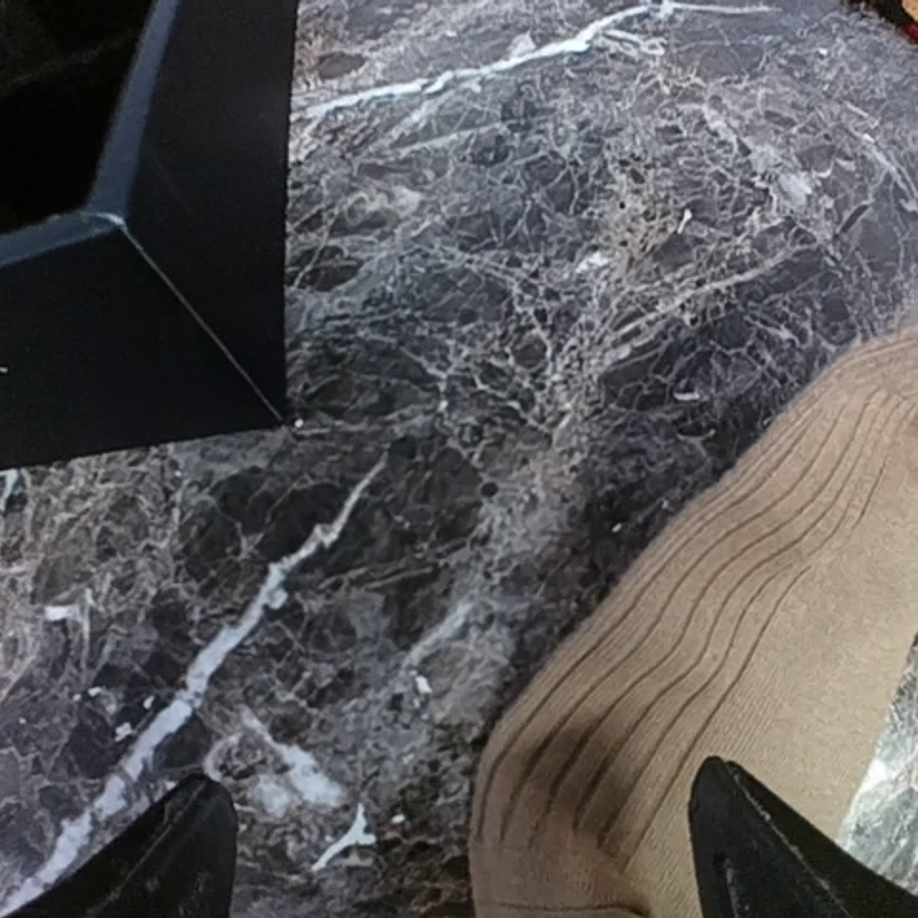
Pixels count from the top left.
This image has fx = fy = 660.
Seen from the camera, is the motion left or right when the hand shifts sideways from where the bare marble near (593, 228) is to where the tan sock near (752, 641) is?
=> right
With pixel rows counted downward from the top edge, which has the smaller row number, the bare marble or the tan sock near (752, 641)?
=> the bare marble
After spinning the image half a turn, is the tan sock near (752, 641) on the right-hand side?
=> no
